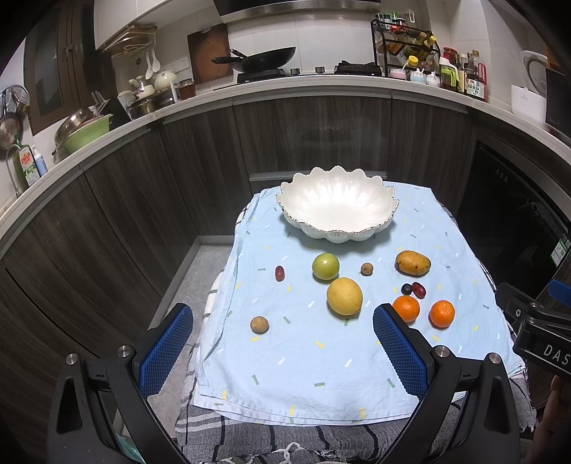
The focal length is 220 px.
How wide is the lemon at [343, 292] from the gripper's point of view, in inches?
2.1
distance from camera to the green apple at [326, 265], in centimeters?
36.8
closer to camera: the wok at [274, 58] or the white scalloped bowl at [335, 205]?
white scalloped bowl
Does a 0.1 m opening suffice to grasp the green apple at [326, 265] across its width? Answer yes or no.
yes
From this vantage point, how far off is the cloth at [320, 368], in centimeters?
27.0
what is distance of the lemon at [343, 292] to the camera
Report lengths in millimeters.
309
